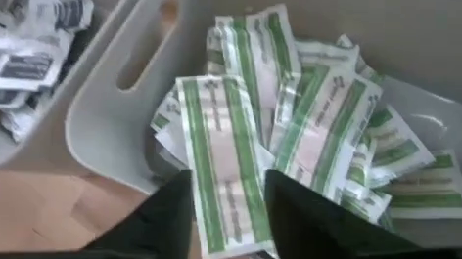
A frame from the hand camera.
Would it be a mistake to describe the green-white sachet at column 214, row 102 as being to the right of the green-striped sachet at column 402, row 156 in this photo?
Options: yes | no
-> yes
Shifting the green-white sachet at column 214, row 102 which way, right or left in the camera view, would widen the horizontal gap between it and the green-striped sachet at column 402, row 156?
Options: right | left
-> left
